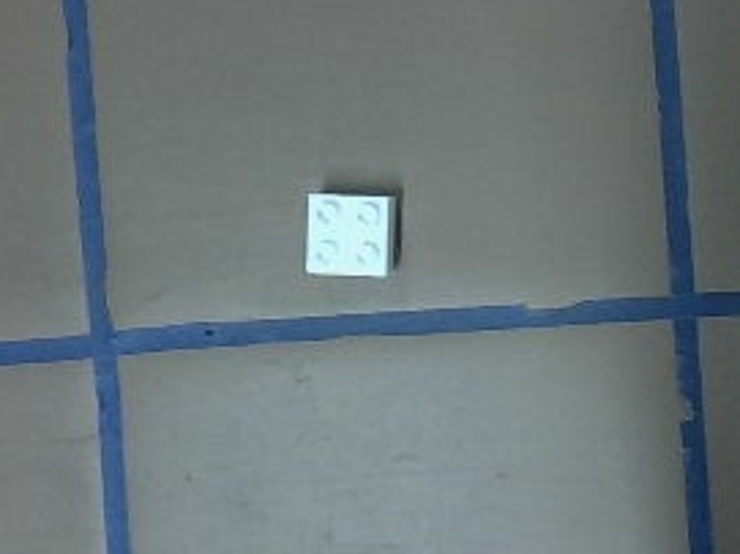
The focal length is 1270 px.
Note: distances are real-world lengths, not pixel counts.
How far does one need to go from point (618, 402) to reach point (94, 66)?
257mm

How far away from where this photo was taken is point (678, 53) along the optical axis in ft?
1.63

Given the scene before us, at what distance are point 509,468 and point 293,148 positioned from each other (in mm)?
158

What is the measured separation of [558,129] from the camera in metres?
0.51

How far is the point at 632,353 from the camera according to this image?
508mm

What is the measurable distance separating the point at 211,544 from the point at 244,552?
0.01 metres

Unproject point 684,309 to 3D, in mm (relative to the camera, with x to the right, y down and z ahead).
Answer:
(127, 14, 504)

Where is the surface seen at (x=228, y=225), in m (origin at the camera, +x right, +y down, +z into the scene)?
(-0.058, -0.022, 0.532)

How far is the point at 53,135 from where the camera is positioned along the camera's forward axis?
1.778ft

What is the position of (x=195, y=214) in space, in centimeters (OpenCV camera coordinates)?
(-7.1, -2.6, 53.4)

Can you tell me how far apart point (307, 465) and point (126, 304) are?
0.10m

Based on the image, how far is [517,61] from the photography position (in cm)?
50.9

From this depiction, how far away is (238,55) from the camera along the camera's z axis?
20.76 inches

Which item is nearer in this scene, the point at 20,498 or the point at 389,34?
the point at 389,34

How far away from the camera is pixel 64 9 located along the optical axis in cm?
53.8

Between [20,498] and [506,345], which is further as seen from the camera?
[20,498]

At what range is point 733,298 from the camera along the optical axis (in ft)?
1.64

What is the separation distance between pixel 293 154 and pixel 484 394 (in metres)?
0.13

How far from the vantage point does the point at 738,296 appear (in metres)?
0.50

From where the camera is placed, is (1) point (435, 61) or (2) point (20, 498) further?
(2) point (20, 498)

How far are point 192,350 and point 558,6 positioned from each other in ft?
0.68
